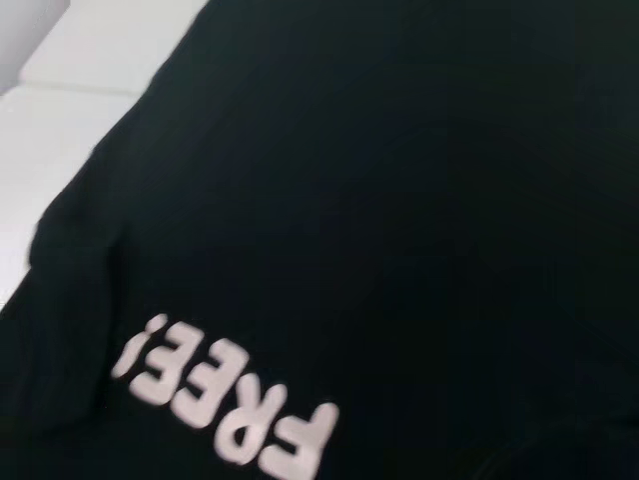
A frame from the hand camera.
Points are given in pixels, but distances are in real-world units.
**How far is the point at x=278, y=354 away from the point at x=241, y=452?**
Roughly 6.0 centimetres.

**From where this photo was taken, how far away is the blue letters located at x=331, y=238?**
I'd need a view that shows the blue letters, and this one doesn't.

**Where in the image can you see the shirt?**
x=400, y=199

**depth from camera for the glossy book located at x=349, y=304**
I can't find the glossy book in this picture.

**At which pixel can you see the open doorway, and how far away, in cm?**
I can't tell, because I don't see any open doorway.

